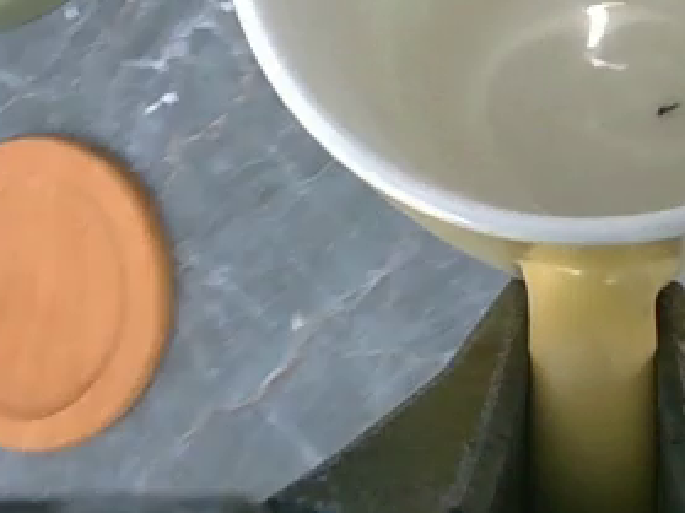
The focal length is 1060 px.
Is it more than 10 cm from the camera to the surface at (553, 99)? Yep
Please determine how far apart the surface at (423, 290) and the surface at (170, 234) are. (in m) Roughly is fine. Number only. 0.08
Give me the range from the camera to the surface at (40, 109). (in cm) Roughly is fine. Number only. 34
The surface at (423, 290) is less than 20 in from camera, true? Yep
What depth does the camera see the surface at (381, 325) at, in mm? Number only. 287
